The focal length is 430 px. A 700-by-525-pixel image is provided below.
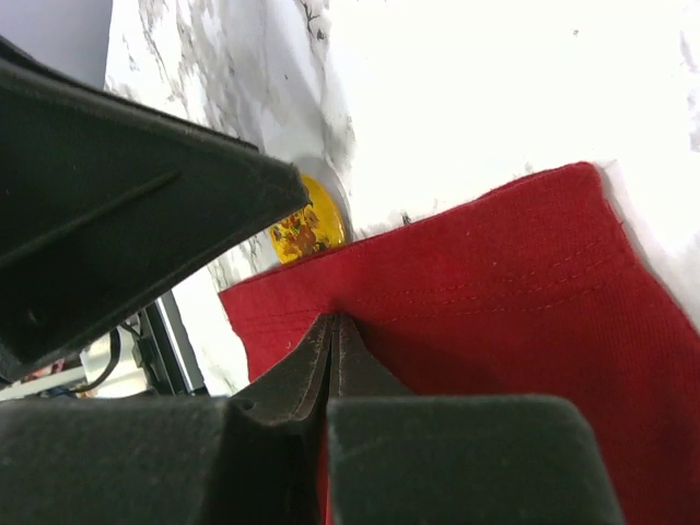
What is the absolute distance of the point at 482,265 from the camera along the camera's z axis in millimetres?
100

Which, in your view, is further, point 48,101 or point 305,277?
point 305,277

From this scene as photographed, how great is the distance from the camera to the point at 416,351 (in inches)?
4.83

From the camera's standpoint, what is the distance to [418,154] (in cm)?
11.5

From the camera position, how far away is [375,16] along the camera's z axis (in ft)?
0.382

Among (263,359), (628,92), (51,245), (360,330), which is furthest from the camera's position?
(263,359)

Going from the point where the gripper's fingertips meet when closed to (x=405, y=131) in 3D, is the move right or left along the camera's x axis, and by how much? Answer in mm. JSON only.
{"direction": "right", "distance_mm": 20}

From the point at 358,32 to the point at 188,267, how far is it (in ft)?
0.266

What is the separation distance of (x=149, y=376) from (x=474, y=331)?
331 mm

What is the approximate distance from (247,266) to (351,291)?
0.084 meters

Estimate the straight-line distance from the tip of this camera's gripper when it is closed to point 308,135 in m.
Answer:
0.065

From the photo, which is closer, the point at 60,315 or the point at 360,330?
the point at 60,315

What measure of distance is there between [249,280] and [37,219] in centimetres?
10.2

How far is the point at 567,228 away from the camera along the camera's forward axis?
86 millimetres

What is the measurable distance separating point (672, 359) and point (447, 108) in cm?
7.1

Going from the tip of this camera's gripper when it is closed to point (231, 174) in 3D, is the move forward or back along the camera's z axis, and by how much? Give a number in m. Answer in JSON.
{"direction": "back", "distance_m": 0.039}

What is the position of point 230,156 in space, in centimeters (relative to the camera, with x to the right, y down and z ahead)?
(-3.1, -2.7, 10.8)

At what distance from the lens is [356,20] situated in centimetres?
12.2

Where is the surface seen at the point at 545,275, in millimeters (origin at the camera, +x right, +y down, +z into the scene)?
(40, 2, 90)

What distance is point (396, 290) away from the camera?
0.403ft

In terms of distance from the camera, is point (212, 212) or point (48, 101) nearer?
point (48, 101)

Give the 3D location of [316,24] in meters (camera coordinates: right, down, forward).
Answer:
(-0.011, -0.076, 0.135)

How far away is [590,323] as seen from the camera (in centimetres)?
8.6

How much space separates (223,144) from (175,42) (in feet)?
0.489

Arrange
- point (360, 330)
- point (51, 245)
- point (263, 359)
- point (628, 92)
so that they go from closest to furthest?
point (628, 92), point (51, 245), point (360, 330), point (263, 359)

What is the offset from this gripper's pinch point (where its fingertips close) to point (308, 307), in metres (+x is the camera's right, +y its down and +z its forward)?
(-0.010, -0.004, 0.010)

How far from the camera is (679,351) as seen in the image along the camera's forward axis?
77mm
